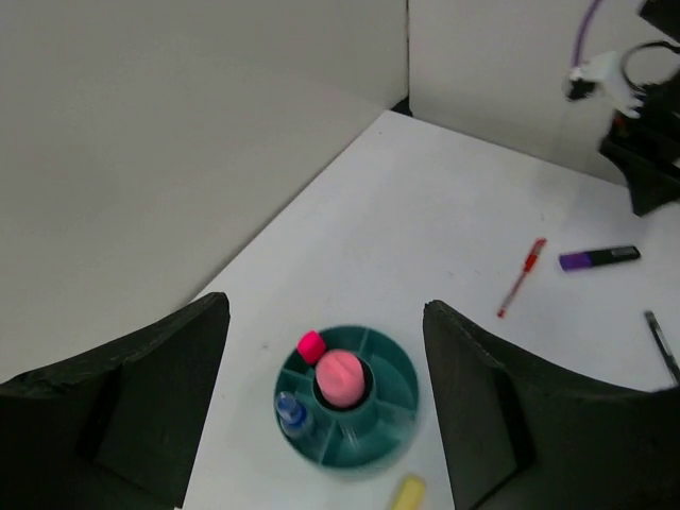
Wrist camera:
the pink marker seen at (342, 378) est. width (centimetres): 4.5
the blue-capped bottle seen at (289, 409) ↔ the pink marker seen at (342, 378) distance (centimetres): 5.4
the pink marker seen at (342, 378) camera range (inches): 14.3
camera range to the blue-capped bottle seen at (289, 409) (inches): 14.3
